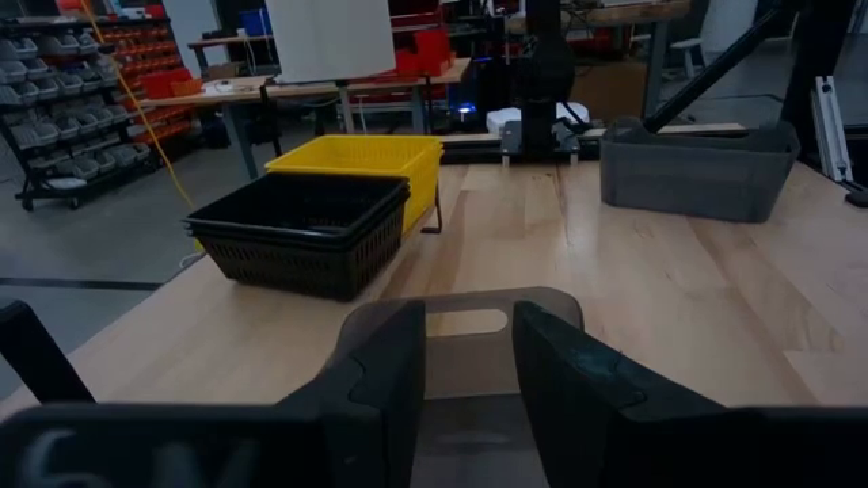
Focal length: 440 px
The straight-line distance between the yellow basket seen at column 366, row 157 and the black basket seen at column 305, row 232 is 22.0 cm.
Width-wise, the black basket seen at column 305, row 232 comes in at 17.6 cm.
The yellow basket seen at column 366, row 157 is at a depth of 50.8 cm.
